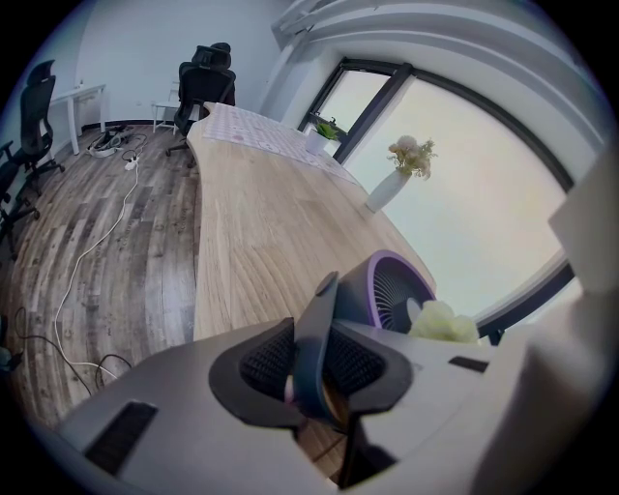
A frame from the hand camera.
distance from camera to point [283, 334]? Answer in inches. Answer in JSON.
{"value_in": 3.7}
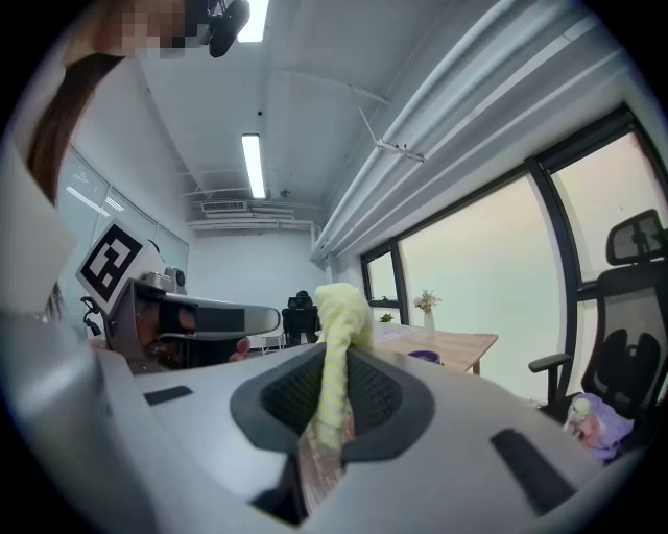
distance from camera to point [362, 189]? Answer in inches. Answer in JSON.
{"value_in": 52.5}
